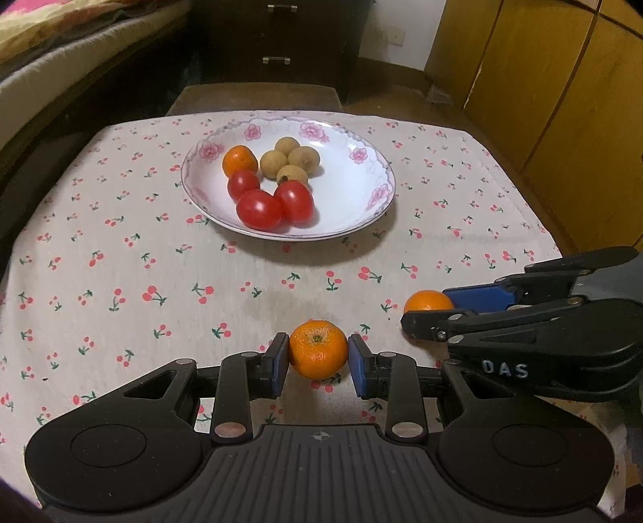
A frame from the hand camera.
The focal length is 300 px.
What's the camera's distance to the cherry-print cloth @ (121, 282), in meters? Depth: 0.189 meters.
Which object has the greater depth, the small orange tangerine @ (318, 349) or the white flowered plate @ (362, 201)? It's the white flowered plate.
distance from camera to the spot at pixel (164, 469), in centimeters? Roughly 4.4 centimeters.
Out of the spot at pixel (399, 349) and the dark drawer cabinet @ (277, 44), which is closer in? Looks like the spot at pixel (399, 349).
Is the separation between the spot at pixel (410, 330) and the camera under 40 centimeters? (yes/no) yes
